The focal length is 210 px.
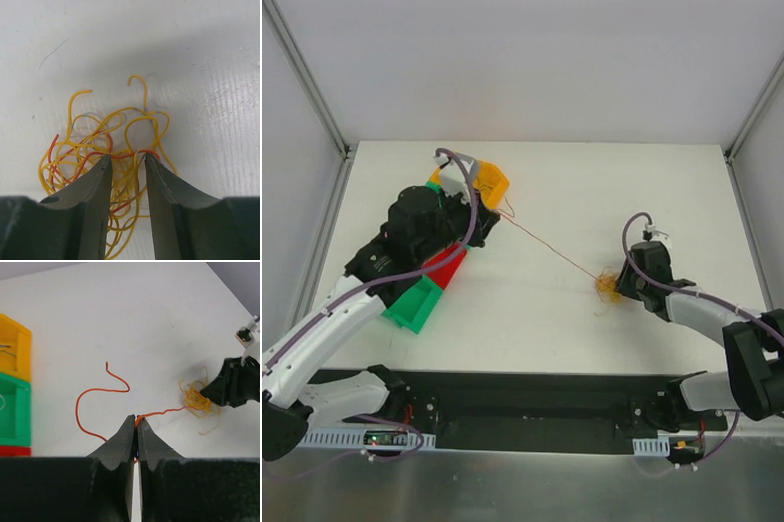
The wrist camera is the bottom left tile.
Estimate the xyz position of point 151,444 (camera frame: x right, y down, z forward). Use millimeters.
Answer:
(10, 23, 92)

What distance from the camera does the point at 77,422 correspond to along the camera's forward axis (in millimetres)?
428

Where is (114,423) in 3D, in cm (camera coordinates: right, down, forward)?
(-3.0, 6.6, 44.3)

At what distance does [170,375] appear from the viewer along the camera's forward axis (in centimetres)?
51.5

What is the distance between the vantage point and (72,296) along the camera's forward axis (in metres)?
0.55

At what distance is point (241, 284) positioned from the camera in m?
0.71

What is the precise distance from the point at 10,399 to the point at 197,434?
39.4 cm

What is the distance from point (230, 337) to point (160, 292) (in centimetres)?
24.5

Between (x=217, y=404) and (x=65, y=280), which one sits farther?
(x=65, y=280)

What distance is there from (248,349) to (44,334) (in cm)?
42.9

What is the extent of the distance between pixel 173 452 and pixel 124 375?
1.354 ft

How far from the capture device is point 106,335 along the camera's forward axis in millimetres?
522

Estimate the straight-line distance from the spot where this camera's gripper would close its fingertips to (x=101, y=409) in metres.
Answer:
0.31

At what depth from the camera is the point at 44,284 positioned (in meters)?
0.54

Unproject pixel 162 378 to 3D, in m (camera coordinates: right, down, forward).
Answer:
(0.078, -0.031, 0.507)

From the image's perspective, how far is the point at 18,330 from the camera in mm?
431

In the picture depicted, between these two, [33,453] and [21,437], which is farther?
[33,453]

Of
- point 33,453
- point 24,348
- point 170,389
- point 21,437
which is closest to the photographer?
point 21,437

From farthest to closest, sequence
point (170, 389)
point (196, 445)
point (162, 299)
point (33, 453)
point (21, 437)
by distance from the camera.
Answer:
point (162, 299) > point (170, 389) > point (196, 445) > point (33, 453) > point (21, 437)

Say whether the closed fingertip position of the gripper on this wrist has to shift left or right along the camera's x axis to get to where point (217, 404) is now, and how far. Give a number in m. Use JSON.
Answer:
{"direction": "right", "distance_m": 0.186}

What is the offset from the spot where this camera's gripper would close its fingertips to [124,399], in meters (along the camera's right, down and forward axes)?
(-0.015, -0.003, 0.318)

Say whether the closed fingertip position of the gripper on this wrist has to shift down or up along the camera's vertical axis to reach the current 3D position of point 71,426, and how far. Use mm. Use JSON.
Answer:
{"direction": "down", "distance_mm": 49}

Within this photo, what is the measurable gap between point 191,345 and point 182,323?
73 mm

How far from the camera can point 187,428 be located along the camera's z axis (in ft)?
1.55

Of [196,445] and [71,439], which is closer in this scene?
[71,439]

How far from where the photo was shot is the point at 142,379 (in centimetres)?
49.5

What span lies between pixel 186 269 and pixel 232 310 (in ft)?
0.66
